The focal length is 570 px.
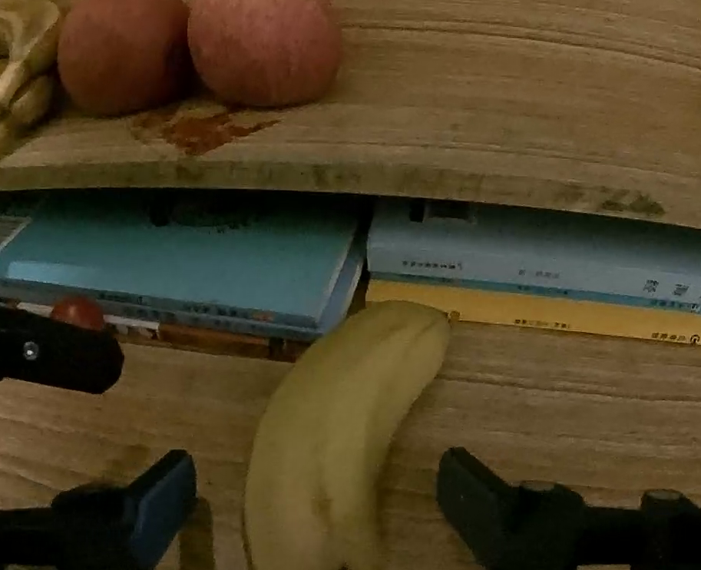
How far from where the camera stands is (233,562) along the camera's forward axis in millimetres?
141

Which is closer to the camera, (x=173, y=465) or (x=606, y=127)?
(x=173, y=465)

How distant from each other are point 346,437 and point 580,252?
12.2cm

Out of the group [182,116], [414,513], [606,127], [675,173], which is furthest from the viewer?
[182,116]

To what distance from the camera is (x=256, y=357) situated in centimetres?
20.8

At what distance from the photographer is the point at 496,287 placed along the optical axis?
21.9cm

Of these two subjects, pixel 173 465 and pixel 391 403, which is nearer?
pixel 173 465

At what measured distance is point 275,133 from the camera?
8.30 inches

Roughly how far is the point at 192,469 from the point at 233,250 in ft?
0.377

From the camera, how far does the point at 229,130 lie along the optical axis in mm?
216

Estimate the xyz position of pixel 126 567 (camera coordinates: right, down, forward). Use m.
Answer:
(-0.030, 0.038, 0.066)

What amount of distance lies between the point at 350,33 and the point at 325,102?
54 mm

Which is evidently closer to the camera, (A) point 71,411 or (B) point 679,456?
(B) point 679,456

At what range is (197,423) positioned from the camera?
0.183m

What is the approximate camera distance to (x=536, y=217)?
21.7cm

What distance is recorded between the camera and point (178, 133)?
8.53 inches

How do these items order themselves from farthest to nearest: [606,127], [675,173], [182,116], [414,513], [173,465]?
[182,116] → [606,127] → [675,173] → [414,513] → [173,465]

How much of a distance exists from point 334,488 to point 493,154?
0.410 feet

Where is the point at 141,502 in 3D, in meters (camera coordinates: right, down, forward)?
(-0.039, 0.040, 0.096)

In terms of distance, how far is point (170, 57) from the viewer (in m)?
0.226

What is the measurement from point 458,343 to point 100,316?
0.140 metres

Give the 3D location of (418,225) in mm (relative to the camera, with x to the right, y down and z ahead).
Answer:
(27, -24, 225)

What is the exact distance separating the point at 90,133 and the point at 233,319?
0.111 metres
